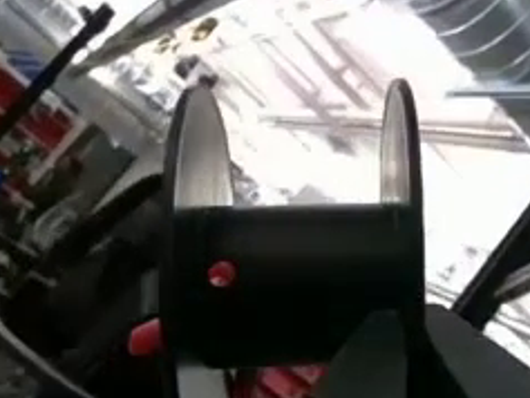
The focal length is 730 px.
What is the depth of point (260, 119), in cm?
567.4
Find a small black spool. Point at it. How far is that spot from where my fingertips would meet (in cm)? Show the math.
Where the fingertips would meet: at (400, 338), depth ≈ 11.0 cm
Small black spool: at (276, 273), depth ≈ 11.3 cm
Ahead = object depth - fingertip depth = 11.3 - 11.0 = 0.3 cm
Right of the fingertips ≈ -1.9 cm
Down from the fingertips ≈ -0.9 cm
Straight-line distance = sqrt(ahead^2 + right^2 + down^2) = sqrt(0.3^2 + (-1.9)^2 + (-0.9)^2) = 2.1 cm
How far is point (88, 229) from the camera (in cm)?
30.4
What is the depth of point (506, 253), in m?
0.797
